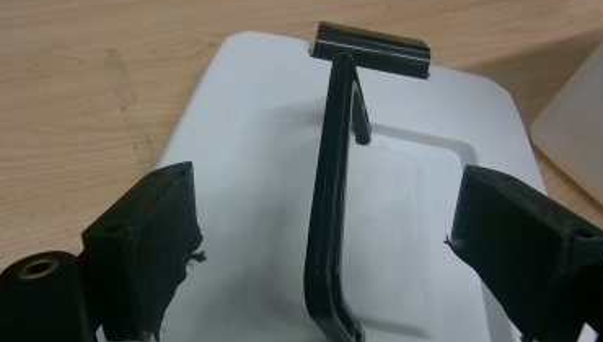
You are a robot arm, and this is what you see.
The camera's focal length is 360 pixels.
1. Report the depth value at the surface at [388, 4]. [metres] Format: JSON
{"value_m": 0.314}
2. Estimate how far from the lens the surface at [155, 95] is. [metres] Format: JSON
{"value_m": 0.208}
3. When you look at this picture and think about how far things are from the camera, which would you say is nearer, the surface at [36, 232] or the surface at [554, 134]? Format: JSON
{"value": "surface at [36, 232]"}
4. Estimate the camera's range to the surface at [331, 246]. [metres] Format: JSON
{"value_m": 0.087}
